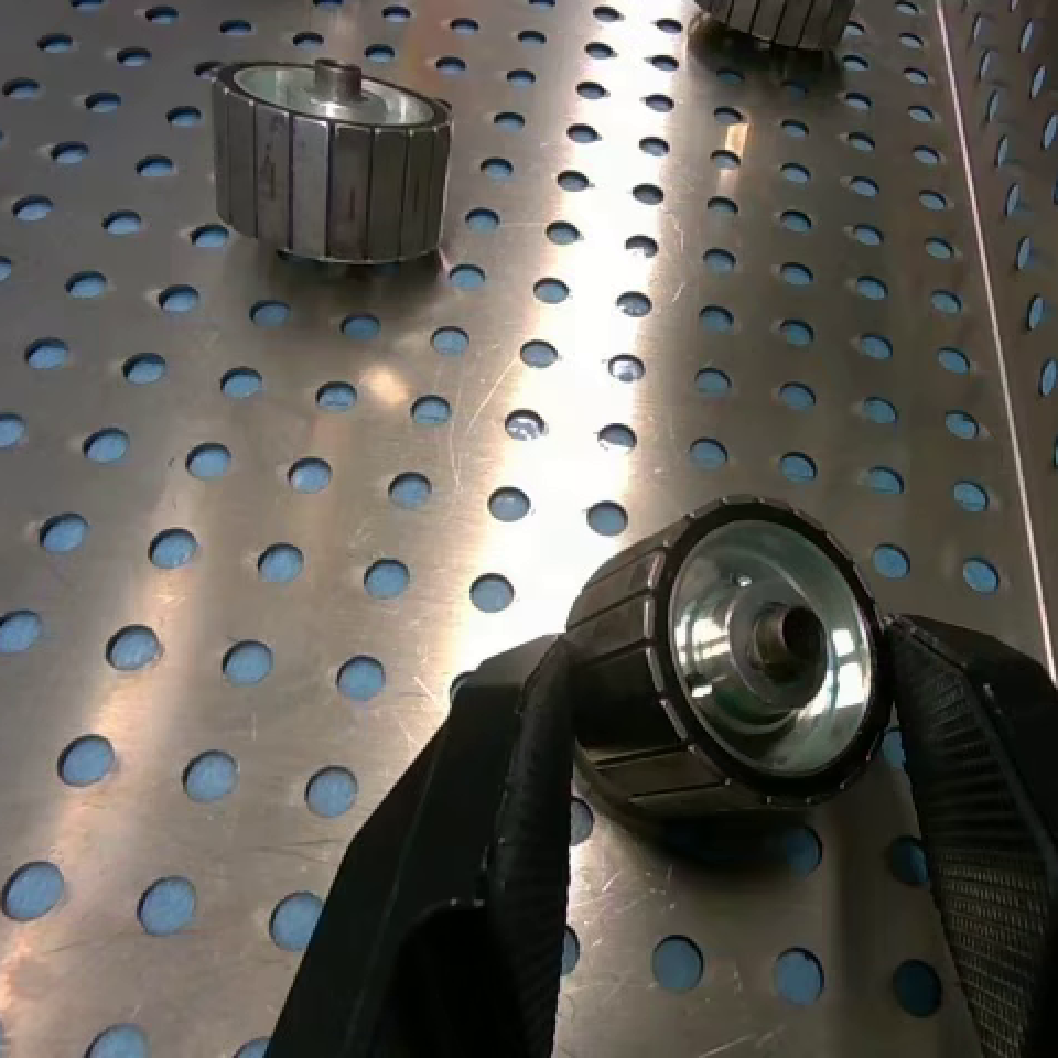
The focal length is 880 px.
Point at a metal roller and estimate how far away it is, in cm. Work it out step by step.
Pixel: (329, 155)
Edges: (214, 160), (446, 160)
Apparent size = 446 - 214 = 232 px
Physical size: about 3.6 cm
Depth = focal length * physical size / apparent size = 880 * 3.6 / 232 = 13.7 cm
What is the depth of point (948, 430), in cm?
15.5
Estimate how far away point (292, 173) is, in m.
0.132
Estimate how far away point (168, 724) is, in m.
0.108
